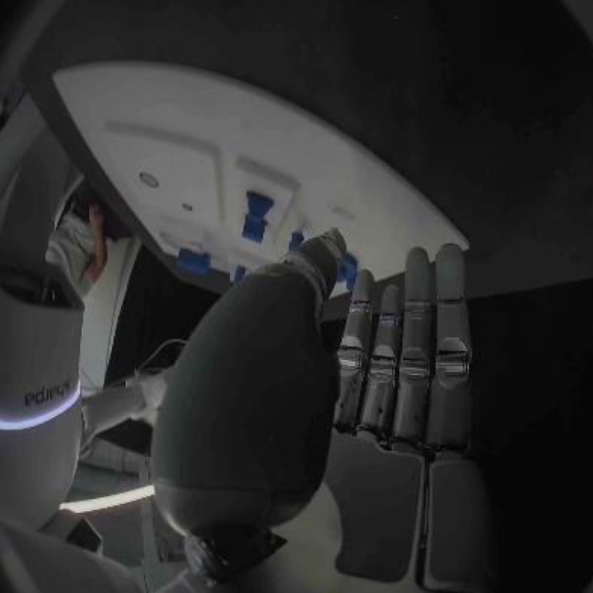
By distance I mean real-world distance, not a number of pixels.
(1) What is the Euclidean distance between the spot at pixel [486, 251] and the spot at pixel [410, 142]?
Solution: Approx. 13.5 cm
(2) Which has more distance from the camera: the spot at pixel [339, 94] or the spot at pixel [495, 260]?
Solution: The spot at pixel [495, 260]
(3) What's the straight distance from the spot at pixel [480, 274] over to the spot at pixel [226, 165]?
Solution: Approx. 28.8 cm
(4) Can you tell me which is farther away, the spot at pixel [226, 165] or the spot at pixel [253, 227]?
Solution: The spot at pixel [253, 227]
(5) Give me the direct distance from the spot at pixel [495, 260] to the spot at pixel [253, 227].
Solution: Approx. 25.9 cm
